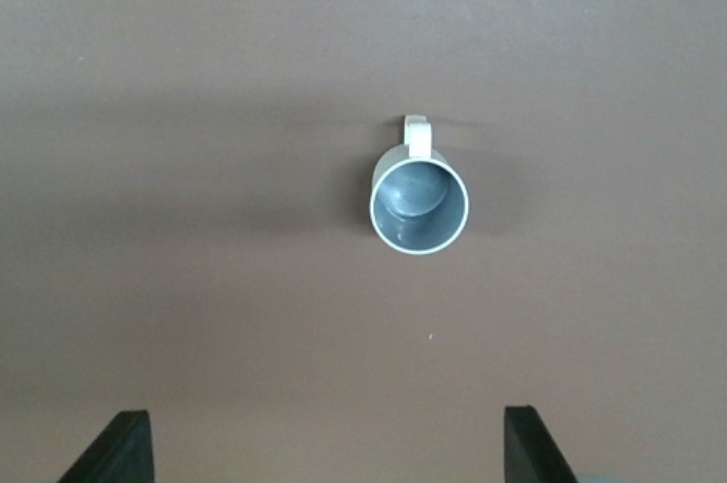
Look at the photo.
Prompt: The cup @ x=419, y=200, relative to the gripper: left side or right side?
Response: Should be right.

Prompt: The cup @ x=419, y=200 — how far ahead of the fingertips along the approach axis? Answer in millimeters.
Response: Still 420 millimeters.

